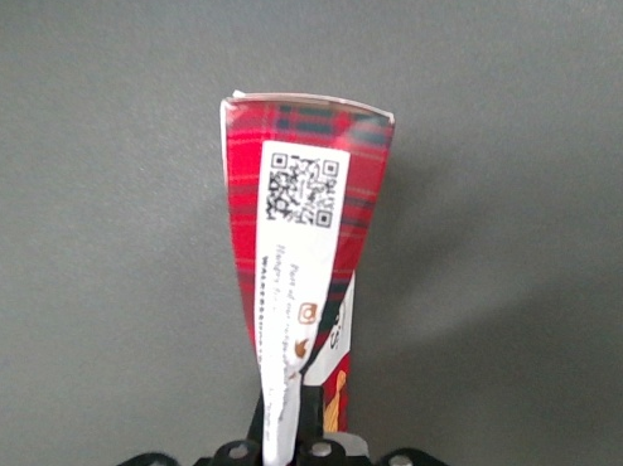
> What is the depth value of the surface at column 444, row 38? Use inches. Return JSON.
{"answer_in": 8}
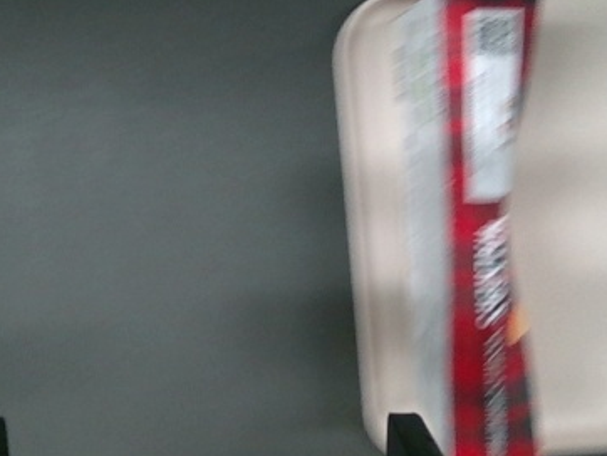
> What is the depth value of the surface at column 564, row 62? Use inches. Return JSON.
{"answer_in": 14}
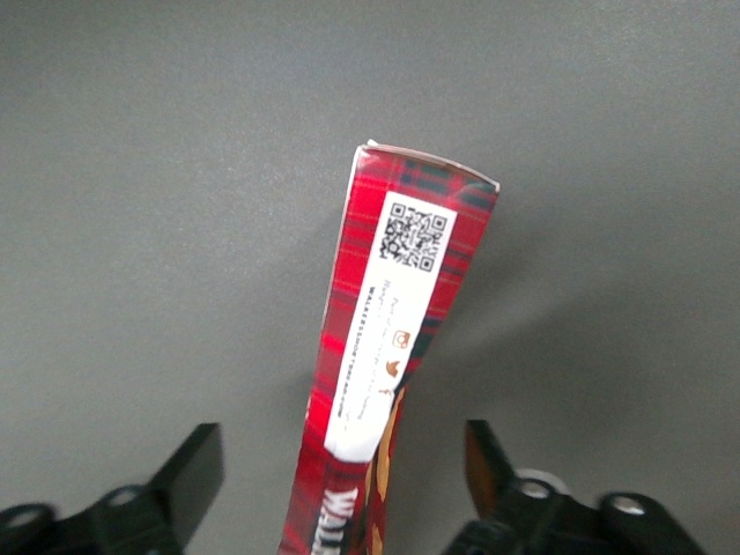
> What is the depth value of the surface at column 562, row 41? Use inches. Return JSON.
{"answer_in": 8}
